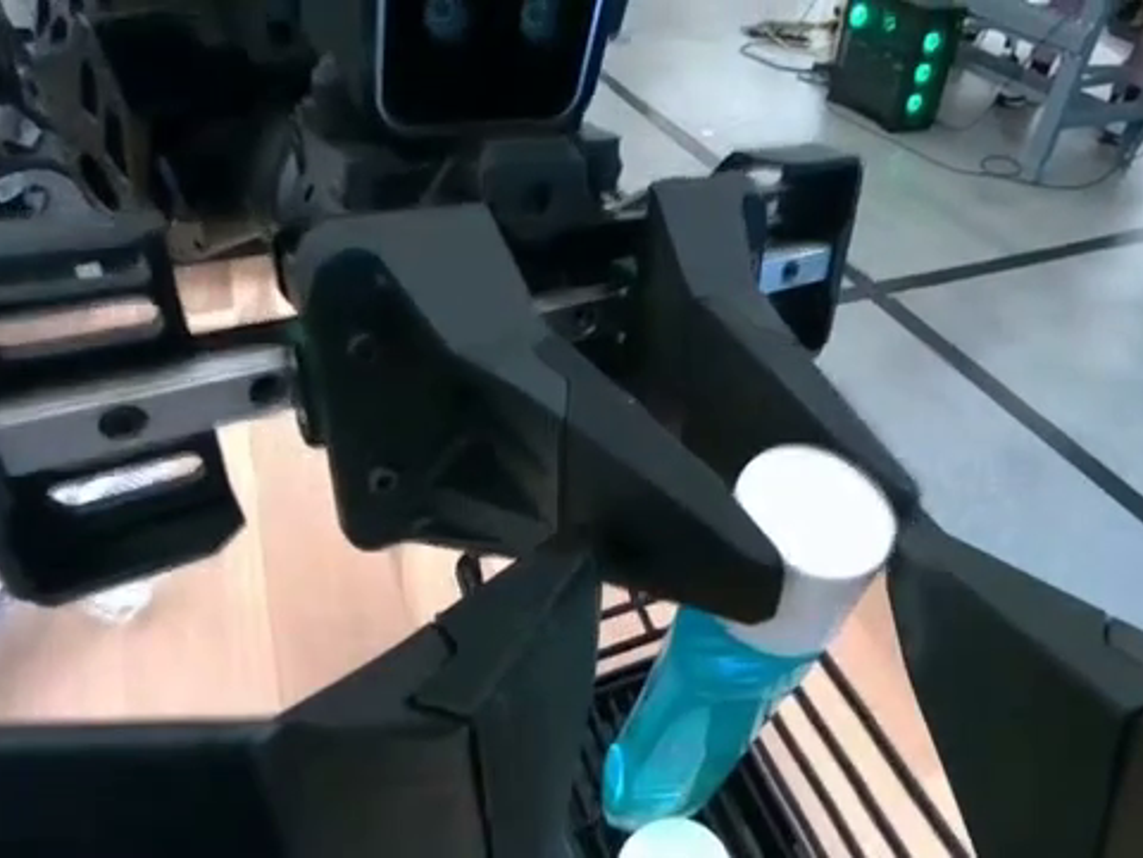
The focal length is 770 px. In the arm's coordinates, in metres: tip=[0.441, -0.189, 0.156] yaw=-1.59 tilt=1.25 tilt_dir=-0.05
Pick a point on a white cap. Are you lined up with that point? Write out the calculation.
White cap: pixel (820, 511)
Where the gripper would land if it went straight down: (756, 553)
Offset right in the image ≈ 0.007 m
Offset up in the image ≈ 0.000 m
Image right, in the arm's axes = (cos(yaw), sin(yaw)) = (cos(-1.59), sin(-1.59)) = (-0.019, -1.000)
Image up, in the arm's axes = (-sin(yaw), cos(yaw)) = (1.000, -0.019)
Move = offset right × image right + offset up × image up = 0.007 × (-0.019, -1.000) + 0.000 × (1.000, -0.019) = (0.000, -0.007) m
Target = tip + move = (0.441, -0.189) + (0.000, -0.007) = (0.441, -0.196) m
Length of the move = √(0.000² + (-0.007)²) = 0.007 m
Lined up (within 0.02 m)? 0.007 < 0.02, so yes
